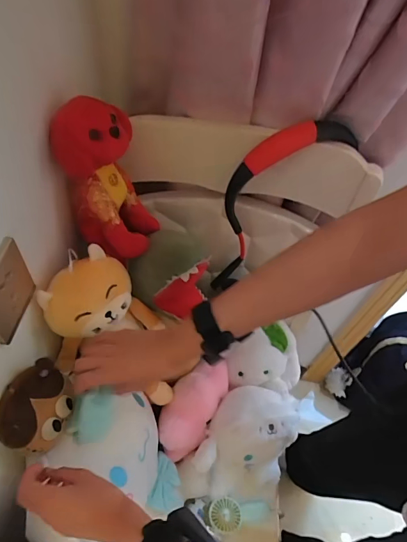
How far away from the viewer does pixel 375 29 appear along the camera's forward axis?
0.453 m

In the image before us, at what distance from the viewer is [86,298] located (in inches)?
18.64

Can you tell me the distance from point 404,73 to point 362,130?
79 mm

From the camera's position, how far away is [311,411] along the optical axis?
58.40 inches

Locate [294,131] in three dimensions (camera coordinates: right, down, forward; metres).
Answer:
(0.108, -0.168, 0.524)

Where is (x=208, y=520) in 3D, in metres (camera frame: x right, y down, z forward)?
(0.009, 0.464, 0.661)

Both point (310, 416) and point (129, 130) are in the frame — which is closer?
point (129, 130)

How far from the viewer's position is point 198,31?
48.3 centimetres

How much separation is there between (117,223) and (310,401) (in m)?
1.247

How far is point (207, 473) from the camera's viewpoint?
621mm

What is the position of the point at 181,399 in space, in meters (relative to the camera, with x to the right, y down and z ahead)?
(-0.039, 0.223, 0.637)

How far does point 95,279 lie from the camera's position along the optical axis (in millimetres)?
482

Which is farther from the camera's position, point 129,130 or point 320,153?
point 320,153

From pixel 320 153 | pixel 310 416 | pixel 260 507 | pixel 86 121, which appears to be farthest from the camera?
pixel 310 416

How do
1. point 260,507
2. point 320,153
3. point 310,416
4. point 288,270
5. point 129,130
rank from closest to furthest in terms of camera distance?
1. point 288,270
2. point 129,130
3. point 320,153
4. point 260,507
5. point 310,416

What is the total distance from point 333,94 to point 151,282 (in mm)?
319

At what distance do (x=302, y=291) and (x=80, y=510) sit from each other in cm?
30.3

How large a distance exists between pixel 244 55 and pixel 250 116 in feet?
0.282

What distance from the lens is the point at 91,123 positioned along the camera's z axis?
0.446 meters

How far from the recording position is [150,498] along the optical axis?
0.539 meters

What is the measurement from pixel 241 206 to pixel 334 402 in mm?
882

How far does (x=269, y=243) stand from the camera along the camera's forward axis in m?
0.658

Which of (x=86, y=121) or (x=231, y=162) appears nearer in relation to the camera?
(x=86, y=121)
